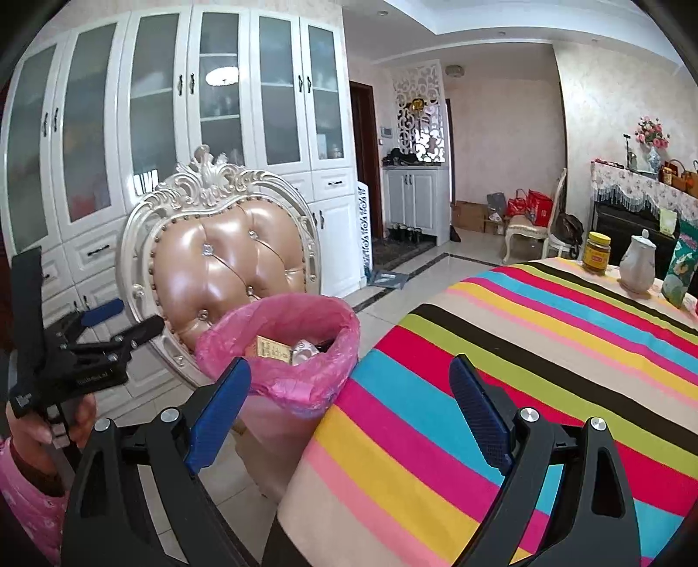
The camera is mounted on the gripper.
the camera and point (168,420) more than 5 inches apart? No
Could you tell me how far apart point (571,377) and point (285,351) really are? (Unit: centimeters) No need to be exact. Approximately 47 centimeters
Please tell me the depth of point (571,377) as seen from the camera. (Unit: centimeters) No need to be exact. Approximately 27 centimeters
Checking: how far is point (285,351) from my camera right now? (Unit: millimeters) Approximately 461 millimeters
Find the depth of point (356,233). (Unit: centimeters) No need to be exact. Approximately 210 centimeters
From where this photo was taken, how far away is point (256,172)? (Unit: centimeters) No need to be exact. Approximately 62 centimeters
